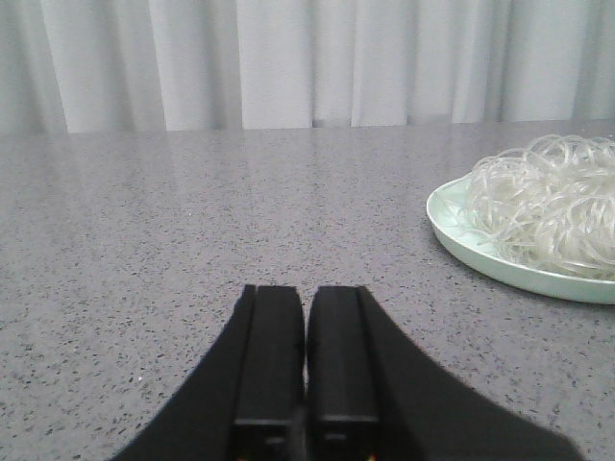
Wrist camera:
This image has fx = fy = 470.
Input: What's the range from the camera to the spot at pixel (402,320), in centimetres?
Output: 26 cm
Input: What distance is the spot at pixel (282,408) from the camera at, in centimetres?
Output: 7 cm
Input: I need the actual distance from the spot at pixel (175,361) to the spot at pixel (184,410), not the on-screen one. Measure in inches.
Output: 7 in
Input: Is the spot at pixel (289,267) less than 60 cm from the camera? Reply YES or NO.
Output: YES
